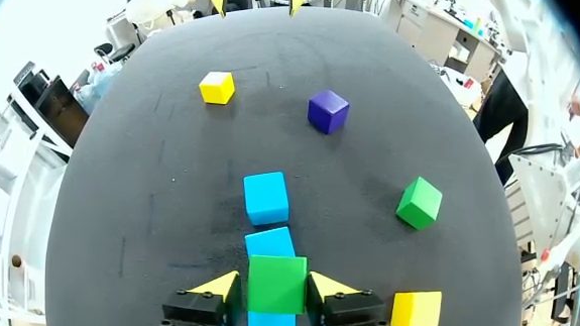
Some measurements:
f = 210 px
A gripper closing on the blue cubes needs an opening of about 1.2 in.
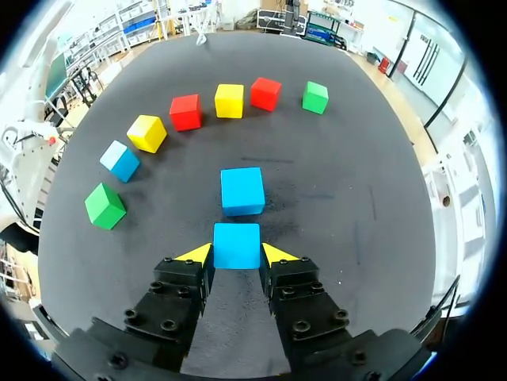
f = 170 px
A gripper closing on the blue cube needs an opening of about 1.1 in.
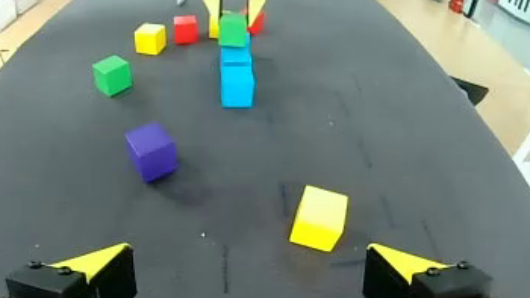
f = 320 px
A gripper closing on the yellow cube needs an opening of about 1.3 in.
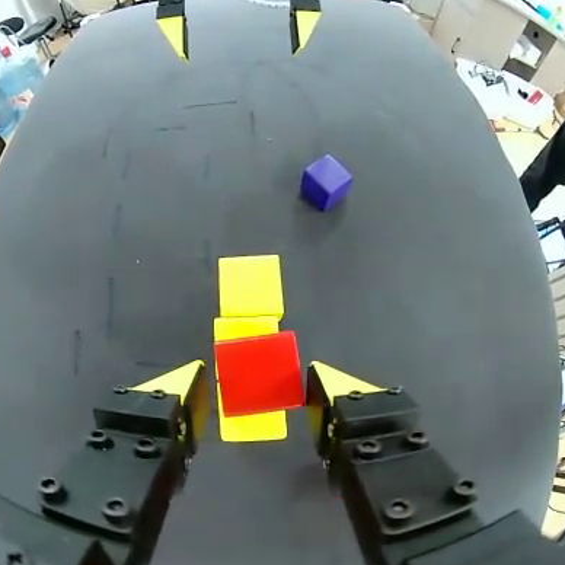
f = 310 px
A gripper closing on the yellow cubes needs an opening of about 1.2 in.
